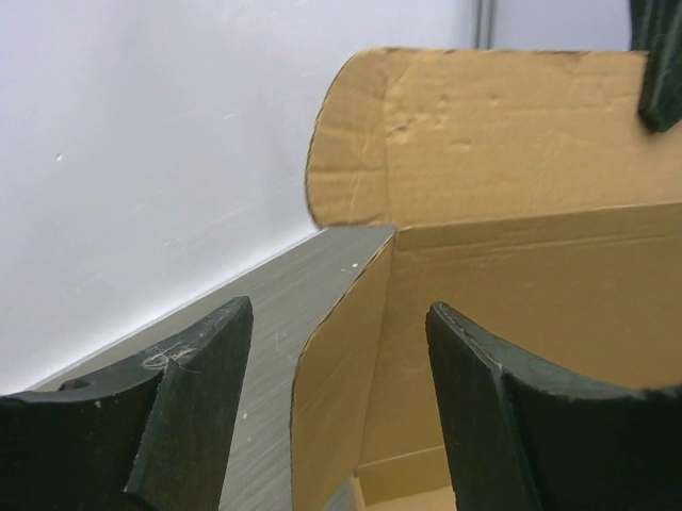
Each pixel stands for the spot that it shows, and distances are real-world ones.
I'm wondering how far the point at [568, 349] is from the point at [588, 80]. Answer in a sentence. Answer: That's roughly 13.6 cm.
What is the direct line distance between the point at [191, 226] and the point at [473, 196]? Tell me briefly. Answer: Around 49.3 cm, point to point.
Find the distance between the point at [588, 80] and the camera. Answer in a sentence. Answer: Its depth is about 15.6 cm.
Depth reading at the point at [342, 391]? Tell me briefly. Answer: Somewhere near 17.5 cm.
